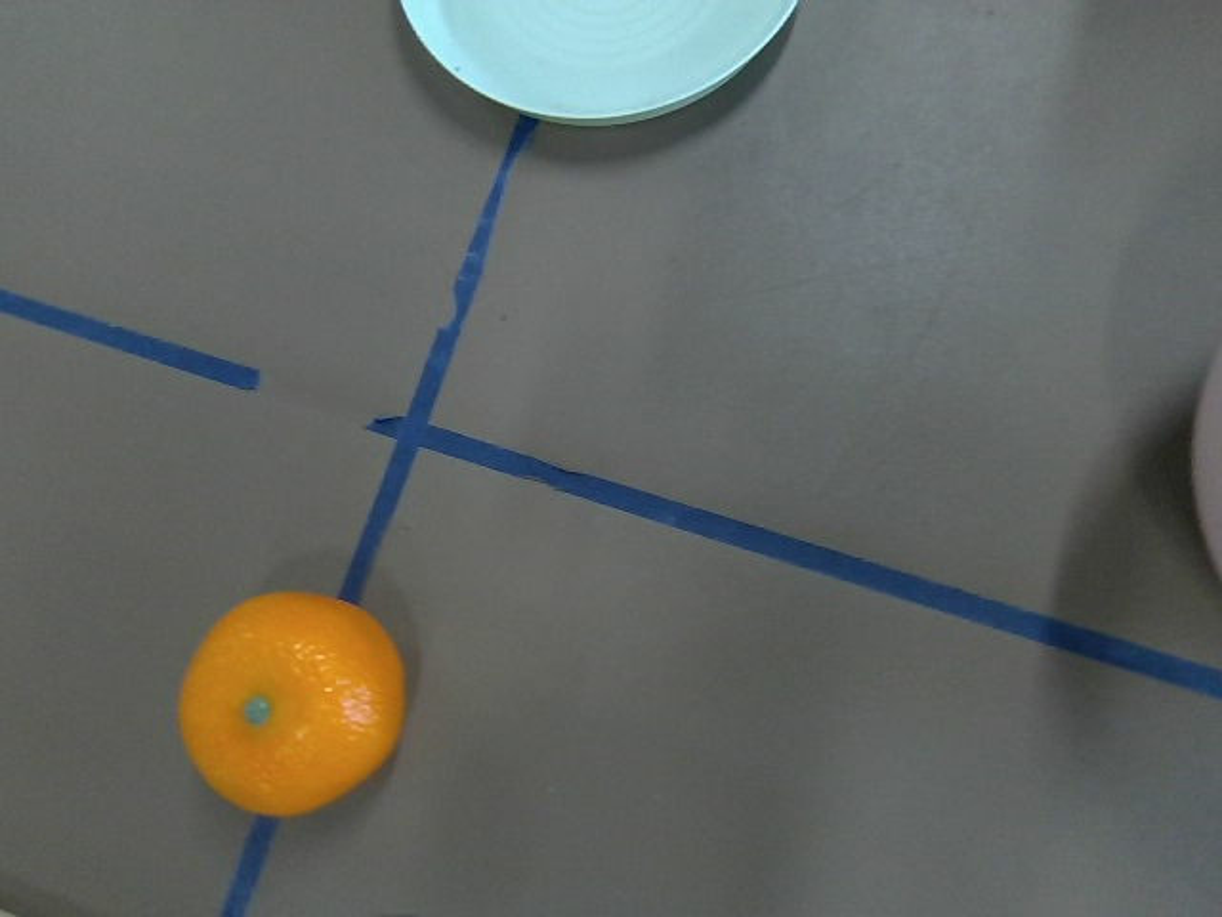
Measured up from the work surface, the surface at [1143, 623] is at 0 millimetres.
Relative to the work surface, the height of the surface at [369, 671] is 40 millimetres.
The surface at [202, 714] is 53 millimetres above the work surface.
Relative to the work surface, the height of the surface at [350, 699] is 47 millimetres.
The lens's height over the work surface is 342 millimetres.
